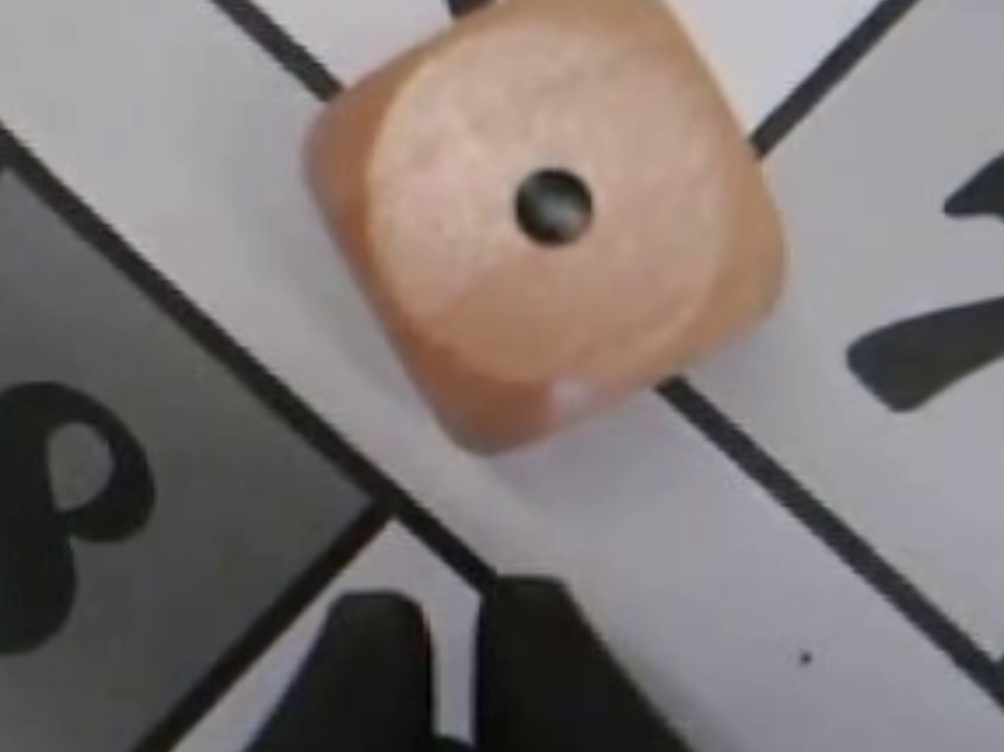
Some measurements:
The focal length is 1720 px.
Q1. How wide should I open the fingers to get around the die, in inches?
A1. 1.1 inches

